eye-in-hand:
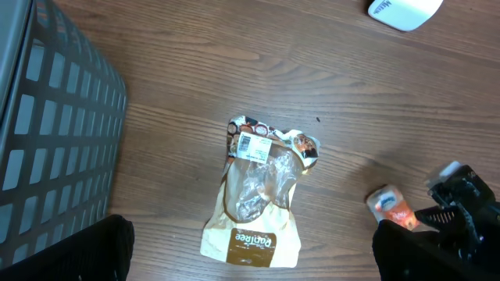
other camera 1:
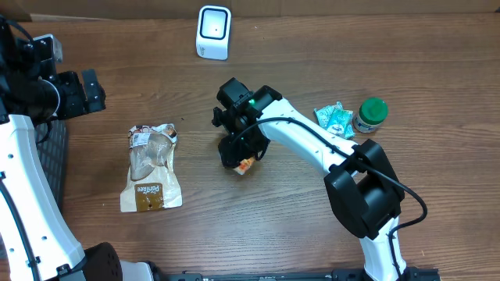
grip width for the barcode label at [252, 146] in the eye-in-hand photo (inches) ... 1.9
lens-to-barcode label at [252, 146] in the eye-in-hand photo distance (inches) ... 14.9
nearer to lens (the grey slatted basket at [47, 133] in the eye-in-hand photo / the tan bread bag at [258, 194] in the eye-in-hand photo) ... grey slatted basket
